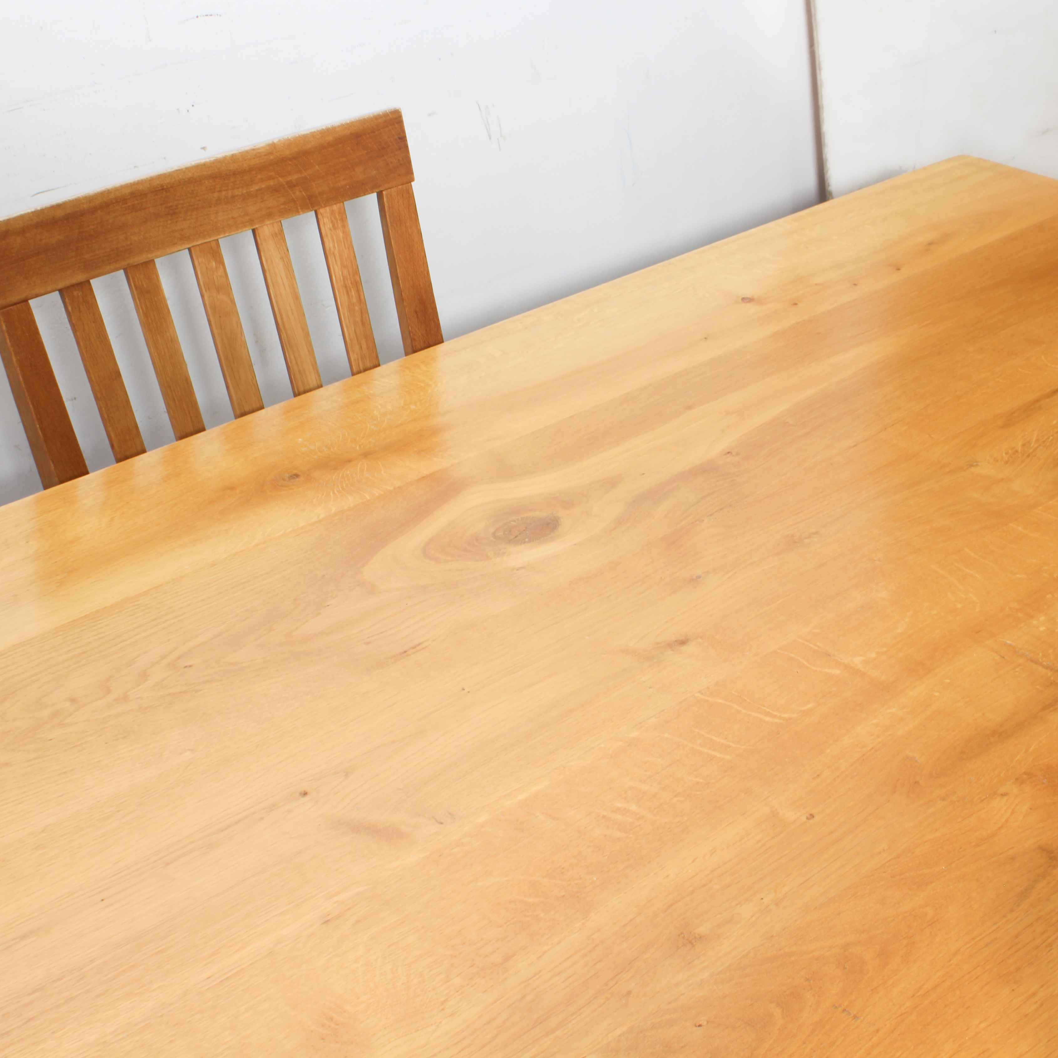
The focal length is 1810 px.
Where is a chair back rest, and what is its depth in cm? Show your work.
Pixel: (200, 232)
Opposite edges: (0, 349), (415, 202)
Apparent size = √((415 − 0)² + (349 − 202)²) = 440 px
True size ≈ 42.6 cm
Depth = focal length × true size ÷ apparent size = 1810 × 42.6 ÷ 440 = 175.2 cm
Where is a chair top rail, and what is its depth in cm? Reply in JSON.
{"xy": [182, 207], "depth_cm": 172.8}
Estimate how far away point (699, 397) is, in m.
1.733
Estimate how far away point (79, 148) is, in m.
1.882
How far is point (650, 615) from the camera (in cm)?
145.9
